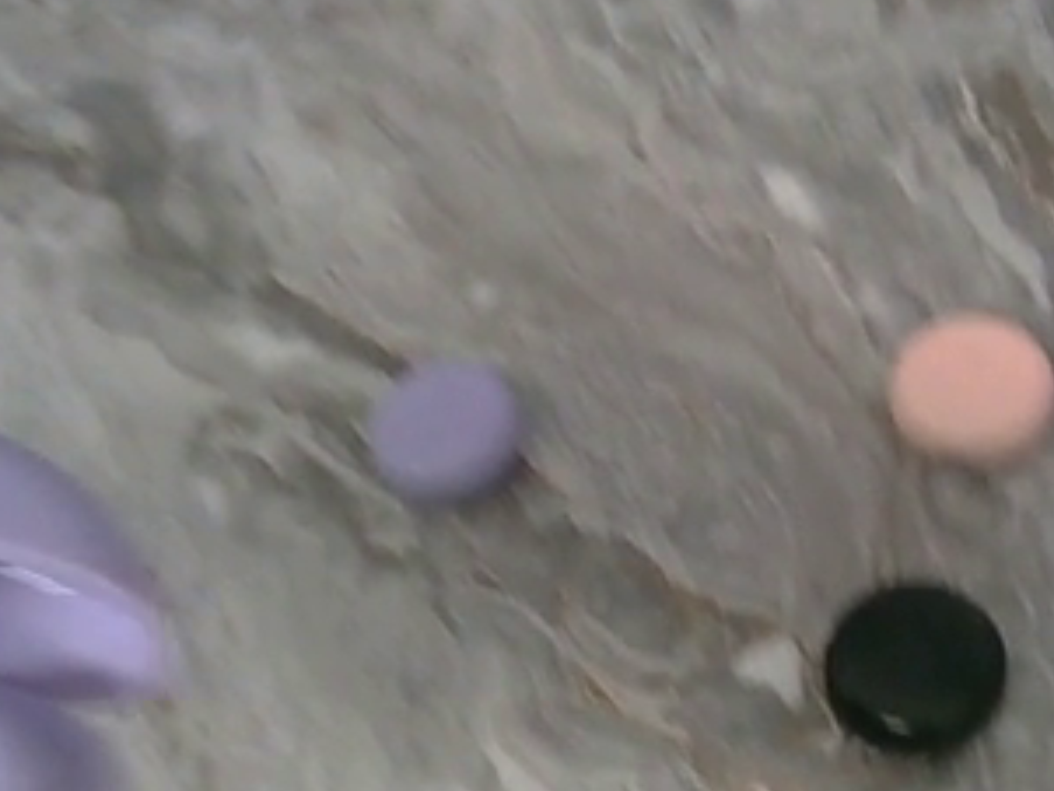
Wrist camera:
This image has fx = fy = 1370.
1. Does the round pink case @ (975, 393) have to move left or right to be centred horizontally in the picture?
left
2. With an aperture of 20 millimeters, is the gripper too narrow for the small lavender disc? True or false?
true
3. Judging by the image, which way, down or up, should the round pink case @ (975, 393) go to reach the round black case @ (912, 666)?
down
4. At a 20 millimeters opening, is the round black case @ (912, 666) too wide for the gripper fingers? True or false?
true
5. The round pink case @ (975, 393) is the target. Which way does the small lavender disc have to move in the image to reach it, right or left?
right
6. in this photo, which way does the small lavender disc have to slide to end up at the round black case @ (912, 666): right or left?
right
